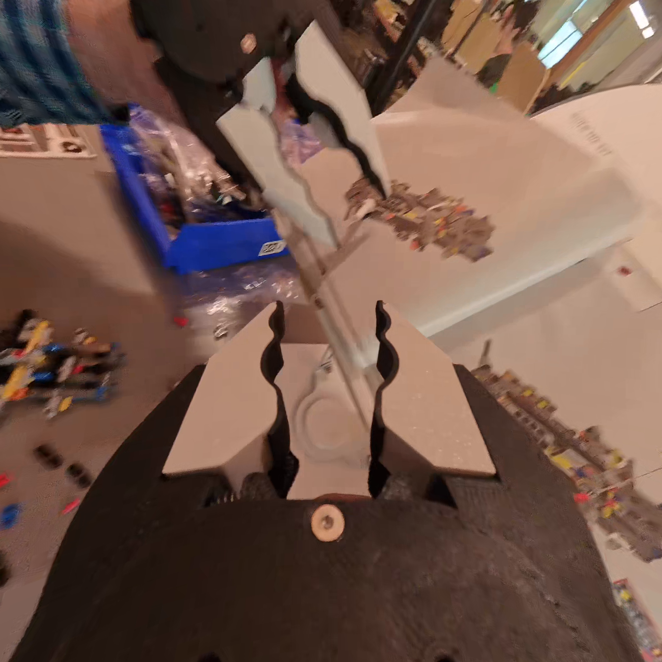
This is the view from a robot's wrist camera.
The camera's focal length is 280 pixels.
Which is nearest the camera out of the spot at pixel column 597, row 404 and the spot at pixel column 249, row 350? That would be the spot at pixel column 249, row 350.
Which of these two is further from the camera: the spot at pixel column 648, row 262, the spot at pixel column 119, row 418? I'd go with the spot at pixel column 119, row 418.
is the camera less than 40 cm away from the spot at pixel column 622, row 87 Yep.
